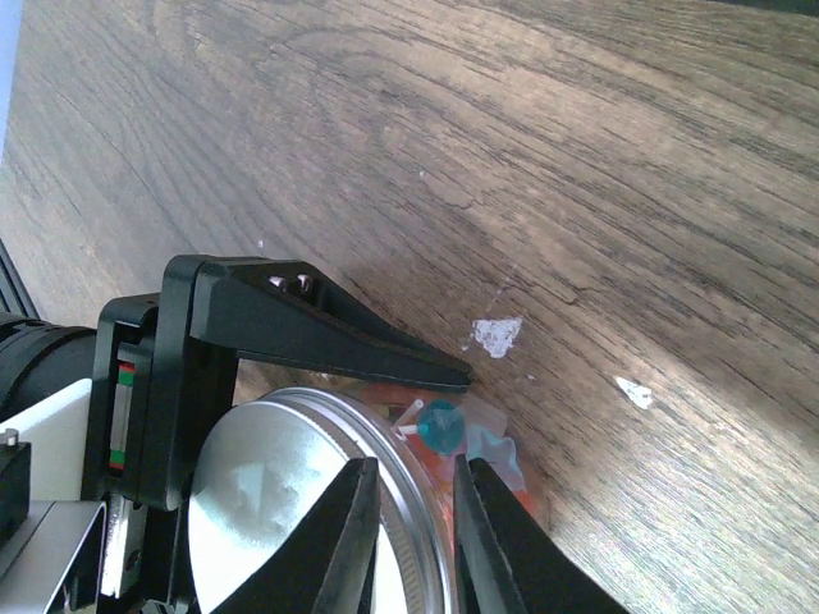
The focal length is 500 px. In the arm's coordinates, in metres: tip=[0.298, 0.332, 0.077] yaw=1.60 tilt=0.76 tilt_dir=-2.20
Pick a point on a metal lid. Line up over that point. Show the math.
Metal lid: at (274, 453)
Going straight down, the gripper lands at: (545, 425)
Offset right in the image ~ -0.039 m
Offset up in the image ~ 0.000 m
Image right, in the arm's axes = (cos(yaw), sin(yaw)) = (cos(1.60), sin(1.60)) = (-0.029, 1.000)
Image up, in the arm's axes = (-sin(yaw), cos(yaw)) = (-1.000, -0.029)
Move = offset right * image right + offset up * image up = -0.039 * (-0.029, 1.000) + 0.000 * (-1.000, -0.029) = (0.001, -0.039) m
New position = tip + move = (0.298, 0.332) + (0.001, -0.039) = (0.299, 0.293) m
Distance to move = sqrt(0.001**2 + (-0.039)**2) = 0.039 m
Lined up to begin with (within 0.02 m)? 0.039 >= 0.02, so no
